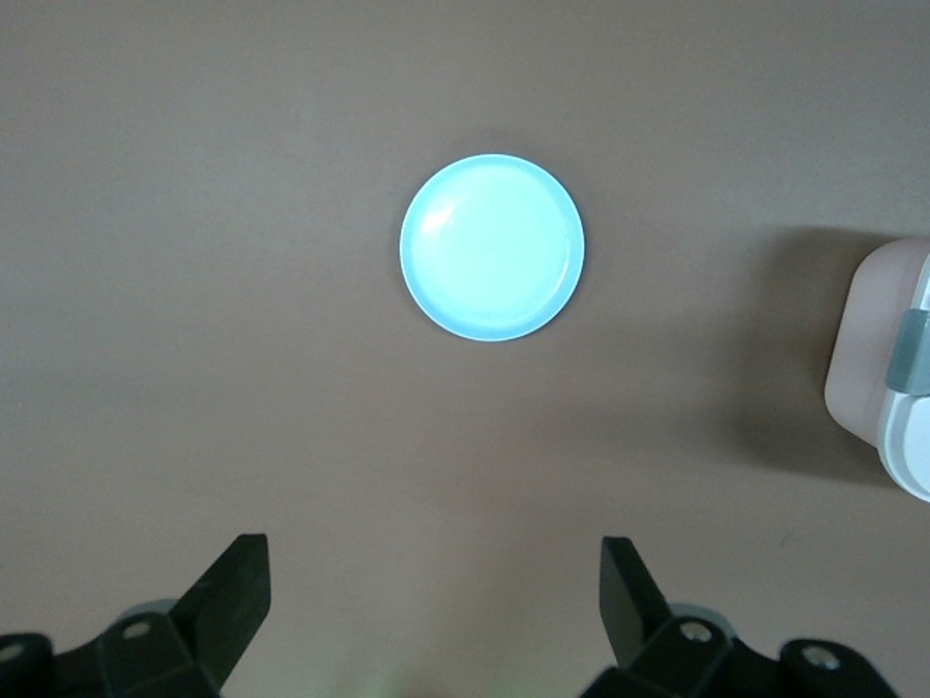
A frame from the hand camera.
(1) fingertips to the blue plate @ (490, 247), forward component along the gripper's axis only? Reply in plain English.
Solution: 427 millimetres.
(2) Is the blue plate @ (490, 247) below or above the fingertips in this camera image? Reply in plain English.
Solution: The blue plate @ (490, 247) appears above the fingertips in the camera image.
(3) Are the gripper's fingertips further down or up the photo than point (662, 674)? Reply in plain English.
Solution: In the photo, the gripper's fingertips appear further up.
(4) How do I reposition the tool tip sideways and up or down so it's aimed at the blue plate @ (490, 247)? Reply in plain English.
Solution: 31 millimetres right and 135 millimetres up.
